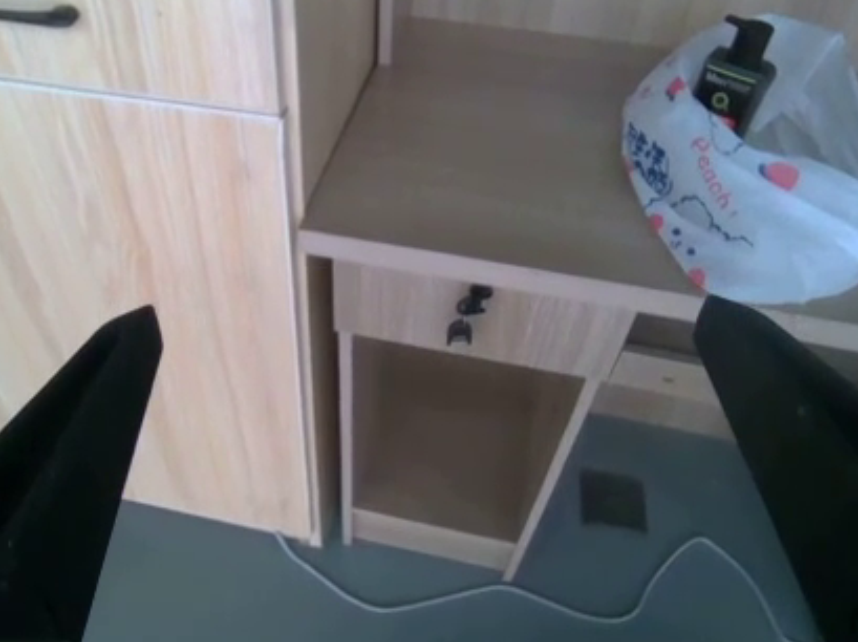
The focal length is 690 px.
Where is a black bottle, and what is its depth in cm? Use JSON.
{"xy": [733, 80], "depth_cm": 62.7}
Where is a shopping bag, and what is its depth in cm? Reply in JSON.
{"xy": [781, 185], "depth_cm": 52.0}
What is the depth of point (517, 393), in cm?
115.2
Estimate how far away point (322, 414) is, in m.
0.853
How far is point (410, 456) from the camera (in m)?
1.083
